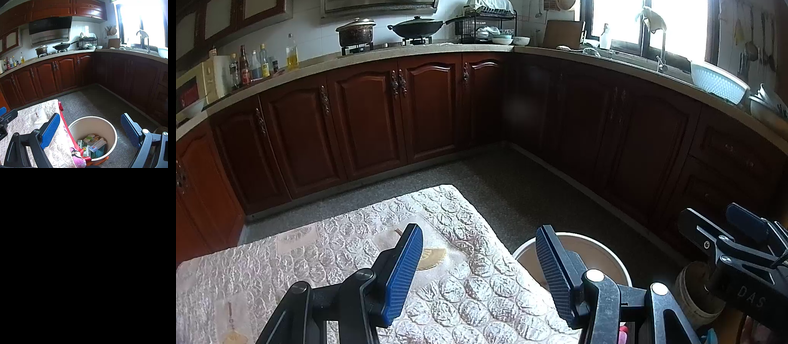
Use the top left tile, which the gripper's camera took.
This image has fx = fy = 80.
Q1. From where this photo was taken, how far away is the cream bin near column 113, row 128?
A1. 0.36 metres

Q2. From where this photo was taken, how far away is pixel column 67, row 24?
A2. 1.39 metres

Q3. From where this photo was taken, how far away is pixel column 64, row 36?
A3. 1.62 metres

Q4. From where this photo was taken, how far away is pixel column 28, row 52?
A4. 1.39 metres

Q5. From where this photo was taken, how far away is pixel column 54, row 47?
A5. 1.46 metres

Q6. From where this photo was taken, how far away is pixel column 82, row 122?
A6. 0.45 metres

Q7. Report the depth value at pixel column 29, row 132.
A7. 0.28 metres

